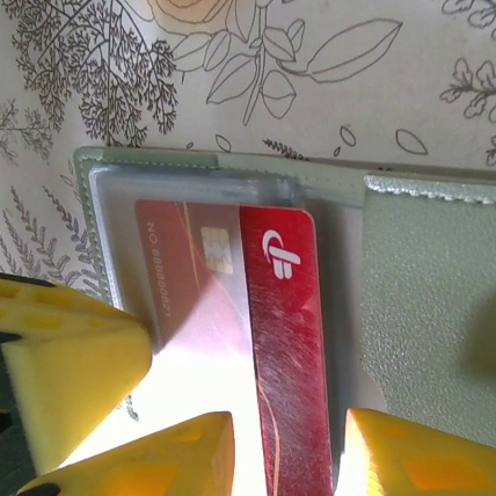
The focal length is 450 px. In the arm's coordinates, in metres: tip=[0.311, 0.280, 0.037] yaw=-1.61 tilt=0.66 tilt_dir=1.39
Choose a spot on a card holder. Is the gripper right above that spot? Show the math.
Card holder: pixel (488, 303)
Where the gripper would land: (325, 398)
Gap right in the image ≈ 0.029 m
Gap up in the image ≈ 0.029 m
Image right, in the arm's axes = (cos(yaw), sin(yaw)) = (cos(-1.61), sin(-1.61)) = (-0.039, -0.999)
Image up, in the arm's axes = (-sin(yaw), cos(yaw)) = (0.999, -0.039)
Move = gap right · image right + gap up · image up = 0.029 · (-0.039, -0.999) + 0.029 · (0.999, -0.039) = (0.028, -0.030) m
Goal = tip + move = (0.311, 0.280) + (0.028, -0.030) = (0.339, 0.250) m
Length of the move = √(0.028² + (-0.030)²) = 0.041 m
Lined up (within 0.02 m)? 0.041 ≥ 0.02, so no
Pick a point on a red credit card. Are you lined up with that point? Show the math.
Red credit card: pixel (279, 253)
Where the gripper would land: (325, 398)
Gap right in the image ≈ -0.011 m
Gap up in the image ≈ 0.034 m
Image right, in the arm's axes = (cos(yaw), sin(yaw)) = (cos(-1.61), sin(-1.61)) = (-0.039, -0.999)
Image up, in the arm's axes = (-sin(yaw), cos(yaw)) = (0.999, -0.039)
Move = gap right · image right + gap up · image up = -0.011 · (-0.039, -0.999) + 0.034 · (0.999, -0.039) = (0.034, 0.010) m
Goal = tip + move = (0.311, 0.280) + (0.034, 0.010) = (0.345, 0.290) m
Length of the move = √(0.034² + 0.010²) = 0.035 m
Lined up (within 0.02 m)? 0.035 ≥ 0.02, so no
